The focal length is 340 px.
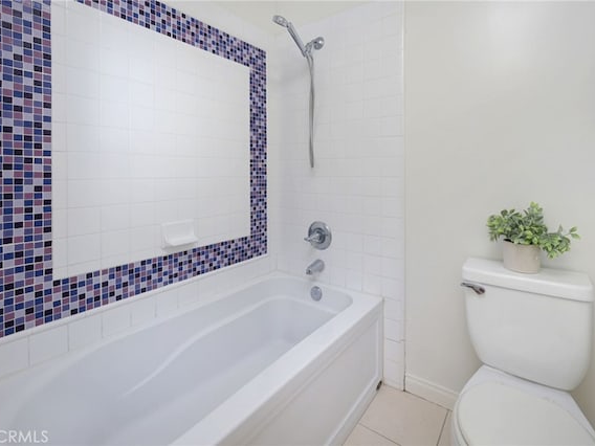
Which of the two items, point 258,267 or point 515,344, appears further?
point 258,267

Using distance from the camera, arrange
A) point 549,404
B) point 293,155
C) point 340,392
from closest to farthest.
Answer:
point 549,404, point 340,392, point 293,155

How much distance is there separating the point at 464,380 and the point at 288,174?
62.4 inches

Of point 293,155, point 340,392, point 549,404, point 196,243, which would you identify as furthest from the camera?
point 293,155

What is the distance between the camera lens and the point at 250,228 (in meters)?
2.22

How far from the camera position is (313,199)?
2.20 metres

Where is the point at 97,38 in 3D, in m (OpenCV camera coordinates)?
(-0.84, -0.78, 1.44)

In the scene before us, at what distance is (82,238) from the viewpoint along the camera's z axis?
1435 millimetres

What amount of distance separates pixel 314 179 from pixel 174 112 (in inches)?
35.7

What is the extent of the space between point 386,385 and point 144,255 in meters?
1.51

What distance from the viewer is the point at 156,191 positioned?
1.68 metres

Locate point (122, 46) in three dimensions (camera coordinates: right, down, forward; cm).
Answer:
(-78, -78, 152)

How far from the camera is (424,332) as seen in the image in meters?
1.84

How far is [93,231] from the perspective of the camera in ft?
4.81

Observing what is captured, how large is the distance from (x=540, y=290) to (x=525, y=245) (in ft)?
0.60

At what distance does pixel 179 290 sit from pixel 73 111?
3.12 ft

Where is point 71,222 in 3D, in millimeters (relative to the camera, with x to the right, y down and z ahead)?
(-923, -2, 1401)

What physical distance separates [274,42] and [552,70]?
163 centimetres

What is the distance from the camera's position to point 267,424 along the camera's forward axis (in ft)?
3.73

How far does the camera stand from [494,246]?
5.21 feet

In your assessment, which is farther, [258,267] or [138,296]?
[258,267]

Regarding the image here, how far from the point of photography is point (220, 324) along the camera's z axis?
189 centimetres

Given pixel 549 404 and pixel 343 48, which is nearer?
pixel 549 404
